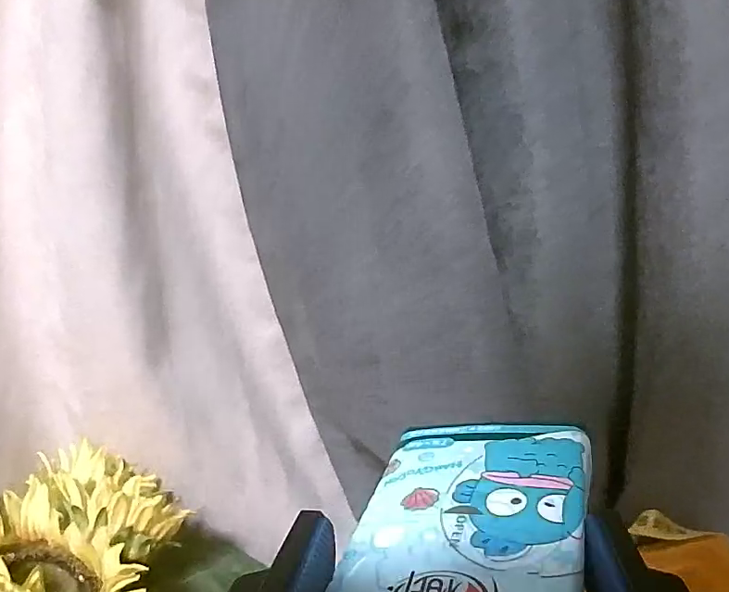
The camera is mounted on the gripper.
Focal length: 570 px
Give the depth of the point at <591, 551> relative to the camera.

The point at <591, 551> sits about 9.5 cm away.

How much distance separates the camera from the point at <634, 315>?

I'd say 34.9 cm.

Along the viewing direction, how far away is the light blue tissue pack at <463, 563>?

Roughly 9.9 cm.

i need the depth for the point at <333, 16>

The depth is 31.0 cm.

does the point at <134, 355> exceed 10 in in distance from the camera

yes

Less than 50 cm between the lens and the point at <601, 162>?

yes

